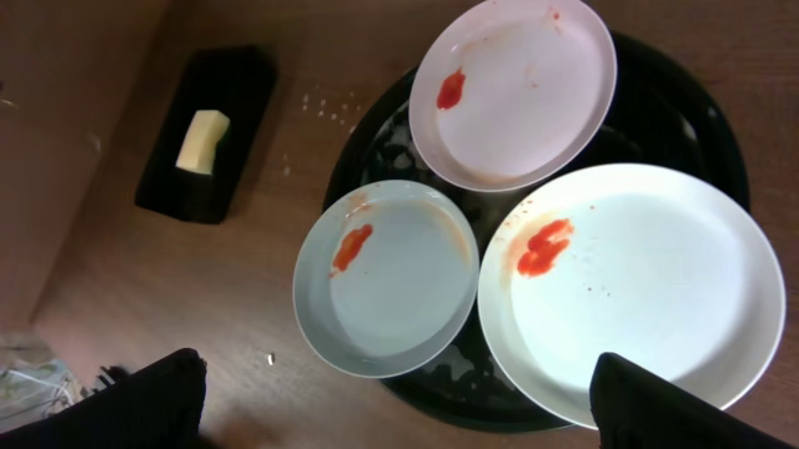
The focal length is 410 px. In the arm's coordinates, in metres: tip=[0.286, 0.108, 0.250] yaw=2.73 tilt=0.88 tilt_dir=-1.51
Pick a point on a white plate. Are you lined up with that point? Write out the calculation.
White plate: pixel (658, 292)
Spot straight below the gripper: (556, 366)
Offset right in the image: about 0.072 m
Offset up in the image: about 0.049 m
Image right, in the arm's axes = (cos(yaw), sin(yaw)) = (cos(2.73), sin(2.73)) = (-0.916, 0.400)
Image up, in the arm's axes = (-sin(yaw), cos(yaw)) = (-0.400, -0.916)
Move = offset right * image right + offset up * image up = 0.072 * (-0.916, 0.400) + 0.049 * (-0.400, -0.916) = (-0.086, -0.016) m
New position = tip + move = (0.286, 0.108) + (-0.086, -0.016) = (0.200, 0.092) m
Distance to move = sqrt((-0.086)^2 + (-0.016)^2) = 0.087 m
Lined up (within 0.02 m)? 0.087 >= 0.02, so no
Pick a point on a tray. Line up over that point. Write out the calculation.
Tray: pixel (664, 129)
Spot straight below the gripper: (556, 366)
Offset right in the image: about 0.099 m
Offset up in the image: about 0.175 m
Image right, in the arm's axes = (cos(yaw), sin(yaw)) = (cos(2.73), sin(2.73)) = (-0.916, 0.400)
Image up, in the arm's axes = (-sin(yaw), cos(yaw)) = (-0.400, -0.916)
Move = offset right * image right + offset up * image up = 0.099 * (-0.916, 0.400) + 0.175 * (-0.400, -0.916) = (-0.161, -0.121) m
New position = tip + move = (0.286, 0.108) + (-0.161, -0.121) = (0.125, -0.013) m
Distance to move = sqrt((-0.161)^2 + (-0.121)^2) = 0.201 m
Lined up before the move (within 0.02 m)? 0.201 >= 0.02, so no
